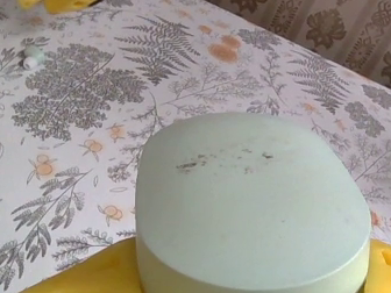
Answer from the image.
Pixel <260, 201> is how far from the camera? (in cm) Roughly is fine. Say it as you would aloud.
Seven centimetres

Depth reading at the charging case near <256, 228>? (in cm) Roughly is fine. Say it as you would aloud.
Seven centimetres

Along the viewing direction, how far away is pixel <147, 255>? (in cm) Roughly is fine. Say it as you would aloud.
Seven centimetres

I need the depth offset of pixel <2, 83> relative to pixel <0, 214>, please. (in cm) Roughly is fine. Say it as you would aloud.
Nine centimetres

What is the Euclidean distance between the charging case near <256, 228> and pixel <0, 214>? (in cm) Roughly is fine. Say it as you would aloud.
Twenty-nine centimetres

